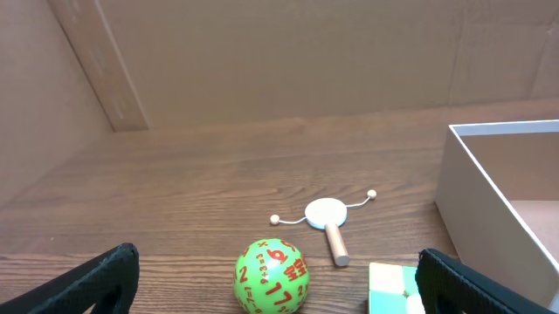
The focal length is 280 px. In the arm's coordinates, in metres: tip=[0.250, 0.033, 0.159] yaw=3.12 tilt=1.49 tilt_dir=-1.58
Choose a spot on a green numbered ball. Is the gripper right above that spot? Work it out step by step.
Green numbered ball: at (272, 276)
Where the gripper would land: below the image
Gap right in the image ≈ -0.019 m
Gap up in the image ≈ 0.076 m
Image right, in the arm's axes = (cos(yaw), sin(yaw)) = (cos(3.12), sin(3.12)) = (-1.000, 0.022)
Image up, in the arm's axes = (-sin(yaw), cos(yaw)) = (-0.022, -1.000)
Move = gap right * image right + gap up * image up = -0.019 * (-1.000, 0.022) + 0.076 * (-0.022, -1.000) = (0.017, -0.076) m
New position = tip + move = (0.250, 0.033) + (0.017, -0.076) = (0.267, -0.043) m
Distance to move = sqrt(0.017^2 + (-0.076)^2) = 0.078 m
Lined up (within 0.02 m)? 0.078 >= 0.02, so no
